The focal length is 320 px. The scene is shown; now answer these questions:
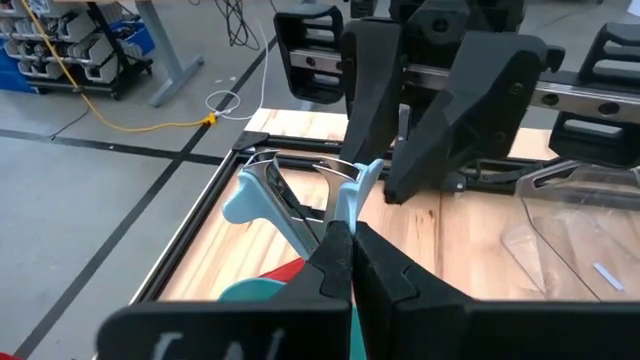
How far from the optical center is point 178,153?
2092 millimetres

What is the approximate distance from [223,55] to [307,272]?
329.6 centimetres

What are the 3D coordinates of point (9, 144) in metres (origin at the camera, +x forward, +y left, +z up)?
(2.344, 2.290, 0.284)

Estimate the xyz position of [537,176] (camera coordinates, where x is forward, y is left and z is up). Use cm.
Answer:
(43.6, -29.1, 0.9)

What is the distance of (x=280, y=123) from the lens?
0.72 metres

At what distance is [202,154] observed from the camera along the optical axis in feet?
6.75

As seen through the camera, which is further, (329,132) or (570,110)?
(329,132)

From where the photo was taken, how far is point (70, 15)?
88.68 inches

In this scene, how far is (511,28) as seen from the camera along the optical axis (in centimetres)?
15.5

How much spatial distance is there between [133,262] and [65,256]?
1.294ft

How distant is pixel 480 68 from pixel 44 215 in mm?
2389

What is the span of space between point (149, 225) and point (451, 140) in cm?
186.5

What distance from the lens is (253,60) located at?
2868 mm

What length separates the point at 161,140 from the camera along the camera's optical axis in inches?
87.17

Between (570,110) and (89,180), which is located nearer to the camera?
(570,110)

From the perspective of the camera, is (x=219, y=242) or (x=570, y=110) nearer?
(x=570, y=110)

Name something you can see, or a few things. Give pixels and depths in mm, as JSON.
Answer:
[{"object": "pale-blue stapler remover", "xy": [262, 195], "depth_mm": 126}]

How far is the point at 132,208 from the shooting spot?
1.80 meters
